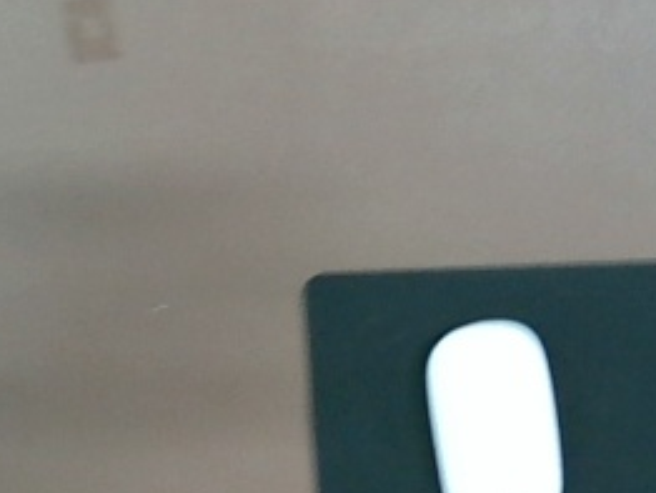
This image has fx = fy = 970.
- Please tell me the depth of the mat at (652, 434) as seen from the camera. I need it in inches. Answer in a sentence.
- The depth is 19.5 inches.
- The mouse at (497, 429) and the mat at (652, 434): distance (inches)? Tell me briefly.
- Straight line: 3.3 inches.
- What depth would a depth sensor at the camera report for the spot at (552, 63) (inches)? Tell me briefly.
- Somewhere near 18.1 inches.
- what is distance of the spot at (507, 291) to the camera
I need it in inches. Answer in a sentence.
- The spot at (507, 291) sits about 19.0 inches away.
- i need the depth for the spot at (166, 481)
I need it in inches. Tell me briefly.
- About 20.1 inches.
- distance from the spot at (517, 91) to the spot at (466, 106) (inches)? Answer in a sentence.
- They're about 1.0 inches apart.
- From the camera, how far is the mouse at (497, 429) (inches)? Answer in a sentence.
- I'd estimate 19.1 inches.
